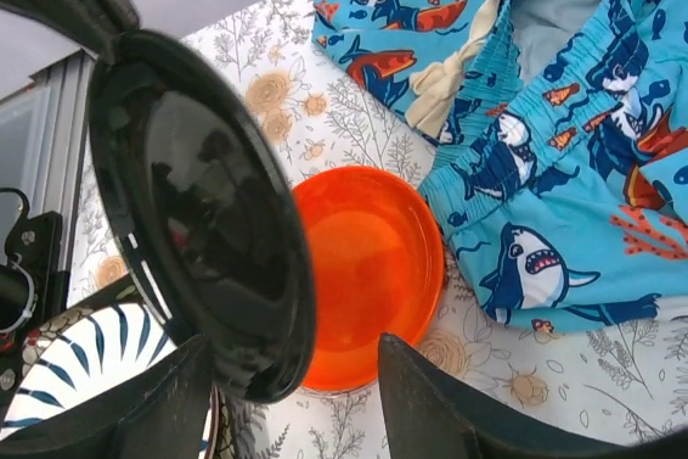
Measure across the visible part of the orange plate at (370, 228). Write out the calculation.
True size ≈ 13.0 cm
Opposite edges: (365, 167), (376, 366)
Size in pixels = √((376 − 365)² + (366 − 167)²) = 199 px
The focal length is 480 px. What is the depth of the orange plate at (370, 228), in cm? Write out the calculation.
Distance = focal length × true size ÷ size in pixels = 480 × 13.0 ÷ 199 = 31.4 cm
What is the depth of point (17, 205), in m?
0.549
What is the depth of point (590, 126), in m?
0.248
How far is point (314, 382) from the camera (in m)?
0.312
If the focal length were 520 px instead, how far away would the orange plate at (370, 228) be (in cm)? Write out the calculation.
Distance = focal length × true size ÷ size in pixels = 520 × 13.0 ÷ 199 = 34.0 cm
